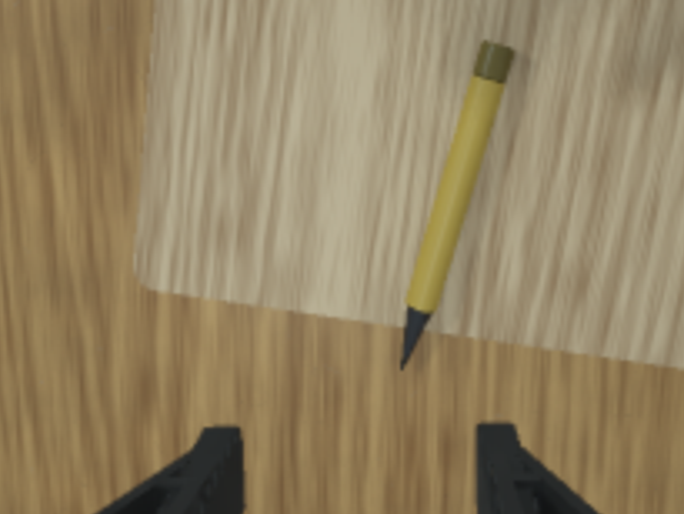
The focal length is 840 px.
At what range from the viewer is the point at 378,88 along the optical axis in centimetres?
35.3

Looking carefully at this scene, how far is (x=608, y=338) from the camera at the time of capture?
0.373 meters

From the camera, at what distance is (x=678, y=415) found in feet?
1.244

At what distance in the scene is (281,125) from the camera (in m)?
0.362

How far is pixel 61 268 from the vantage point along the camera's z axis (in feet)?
1.281

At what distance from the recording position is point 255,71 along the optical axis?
1.172ft

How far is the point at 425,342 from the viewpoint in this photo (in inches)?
15.05

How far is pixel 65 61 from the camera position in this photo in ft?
1.197

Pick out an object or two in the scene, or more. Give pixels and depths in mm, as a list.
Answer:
- marker (455, 188): 347 mm
